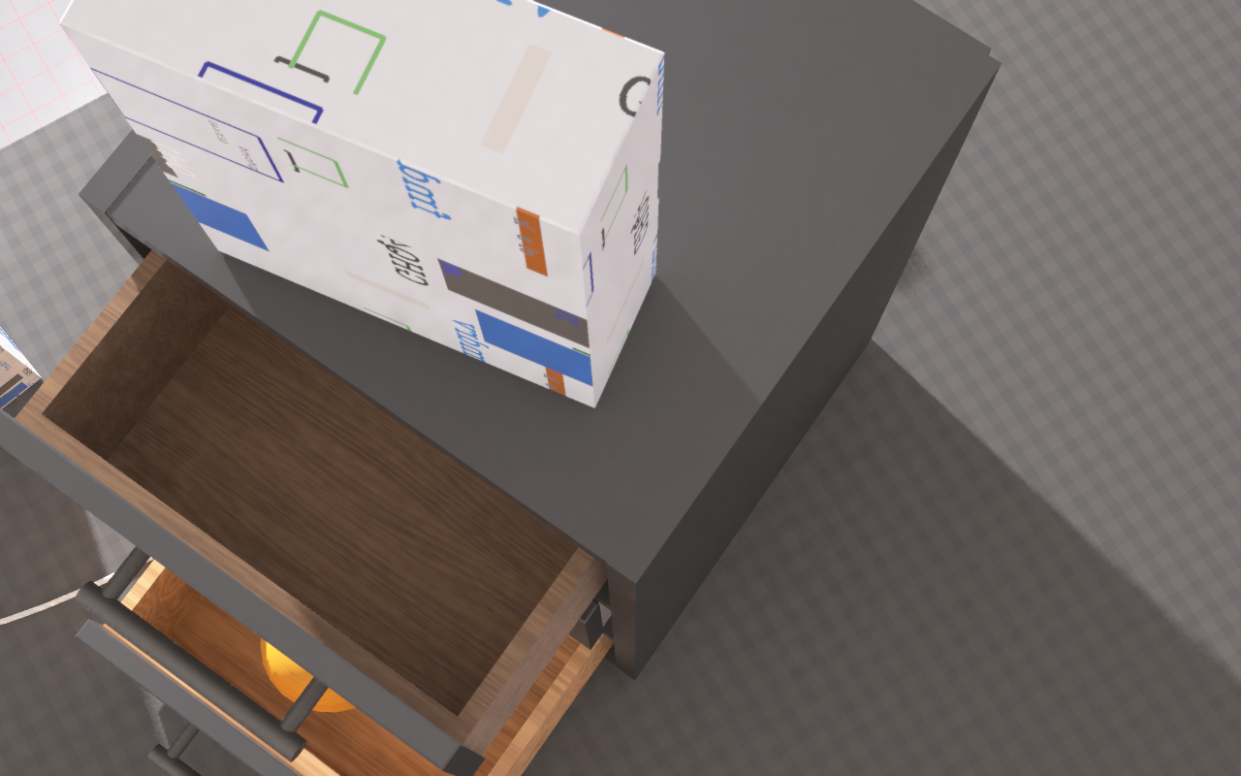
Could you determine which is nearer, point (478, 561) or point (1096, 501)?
point (478, 561)

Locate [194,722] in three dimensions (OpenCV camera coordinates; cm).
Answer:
(-23.1, 18.1, 92.5)

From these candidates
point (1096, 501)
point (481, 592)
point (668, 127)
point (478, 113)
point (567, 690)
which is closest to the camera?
point (478, 113)

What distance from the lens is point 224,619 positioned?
1.053 m

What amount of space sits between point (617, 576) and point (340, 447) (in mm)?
191

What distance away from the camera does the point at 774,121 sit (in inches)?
27.92

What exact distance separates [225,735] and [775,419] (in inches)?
14.19

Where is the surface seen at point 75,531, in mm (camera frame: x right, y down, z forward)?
(-347, 91, 1085)

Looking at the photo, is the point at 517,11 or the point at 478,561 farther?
the point at 478,561

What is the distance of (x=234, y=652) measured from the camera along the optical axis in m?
1.047

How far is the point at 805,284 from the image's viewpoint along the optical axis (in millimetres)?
690

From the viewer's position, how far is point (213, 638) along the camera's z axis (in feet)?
3.444

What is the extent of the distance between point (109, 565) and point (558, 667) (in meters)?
0.294

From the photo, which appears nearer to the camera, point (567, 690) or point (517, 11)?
point (517, 11)

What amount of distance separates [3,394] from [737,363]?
23.69 inches

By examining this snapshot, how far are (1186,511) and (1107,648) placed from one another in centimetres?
10.3

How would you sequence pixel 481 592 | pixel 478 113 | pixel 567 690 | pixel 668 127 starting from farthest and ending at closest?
1. pixel 567 690
2. pixel 481 592
3. pixel 668 127
4. pixel 478 113

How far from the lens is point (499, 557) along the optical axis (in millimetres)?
794

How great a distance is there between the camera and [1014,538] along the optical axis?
3.540ft

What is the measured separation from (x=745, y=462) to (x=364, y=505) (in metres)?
0.180

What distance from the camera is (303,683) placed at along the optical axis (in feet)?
3.202

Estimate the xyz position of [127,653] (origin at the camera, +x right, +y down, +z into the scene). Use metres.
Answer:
(-0.271, 0.145, 0.935)

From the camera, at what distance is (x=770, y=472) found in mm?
1008
